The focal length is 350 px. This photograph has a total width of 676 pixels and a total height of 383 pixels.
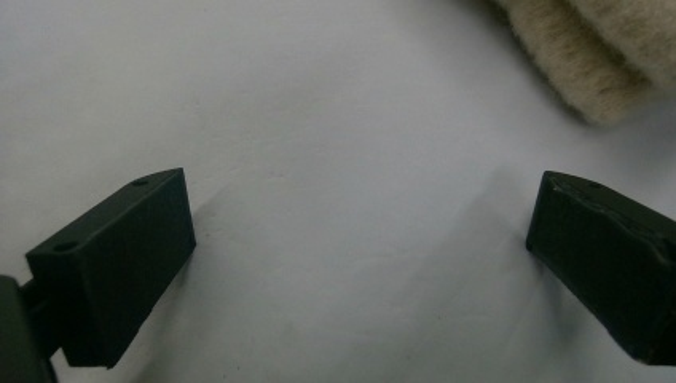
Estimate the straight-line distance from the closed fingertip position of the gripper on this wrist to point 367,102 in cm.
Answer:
3.3

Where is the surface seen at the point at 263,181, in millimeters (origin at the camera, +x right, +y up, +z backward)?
(-22, 3, -105)

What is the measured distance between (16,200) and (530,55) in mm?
176

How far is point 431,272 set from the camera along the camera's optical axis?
95 millimetres

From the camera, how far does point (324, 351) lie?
86 mm

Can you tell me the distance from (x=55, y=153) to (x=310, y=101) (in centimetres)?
8.2

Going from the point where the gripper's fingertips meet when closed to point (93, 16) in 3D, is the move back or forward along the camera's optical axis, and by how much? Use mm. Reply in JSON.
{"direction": "forward", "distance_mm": 20}

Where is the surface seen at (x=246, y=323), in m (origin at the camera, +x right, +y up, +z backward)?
(-0.023, -0.033, -0.088)

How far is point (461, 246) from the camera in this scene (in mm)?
98

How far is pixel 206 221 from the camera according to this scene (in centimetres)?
9.9

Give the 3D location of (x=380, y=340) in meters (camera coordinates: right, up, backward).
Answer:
(0.011, -0.038, -0.087)

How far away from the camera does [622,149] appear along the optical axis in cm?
11.3

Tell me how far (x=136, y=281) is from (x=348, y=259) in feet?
0.167

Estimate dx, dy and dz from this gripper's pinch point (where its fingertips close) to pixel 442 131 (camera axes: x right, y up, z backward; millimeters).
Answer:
(24, 22, -2)

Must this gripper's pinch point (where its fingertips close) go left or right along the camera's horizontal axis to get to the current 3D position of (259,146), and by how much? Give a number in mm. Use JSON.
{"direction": "left", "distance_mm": 35}

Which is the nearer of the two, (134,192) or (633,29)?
(134,192)

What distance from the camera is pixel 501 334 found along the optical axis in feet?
0.290

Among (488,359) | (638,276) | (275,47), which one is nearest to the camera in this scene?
(638,276)

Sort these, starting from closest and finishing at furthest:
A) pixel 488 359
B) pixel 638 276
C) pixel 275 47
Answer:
pixel 638 276 < pixel 488 359 < pixel 275 47

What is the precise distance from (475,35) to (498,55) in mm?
12

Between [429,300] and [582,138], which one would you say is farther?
[582,138]

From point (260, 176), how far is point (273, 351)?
0.049 m

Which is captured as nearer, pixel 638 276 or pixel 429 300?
pixel 638 276

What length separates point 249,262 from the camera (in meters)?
0.094

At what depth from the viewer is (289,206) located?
0.102 metres

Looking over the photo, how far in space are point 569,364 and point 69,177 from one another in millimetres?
148

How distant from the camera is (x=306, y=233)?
9.8 cm
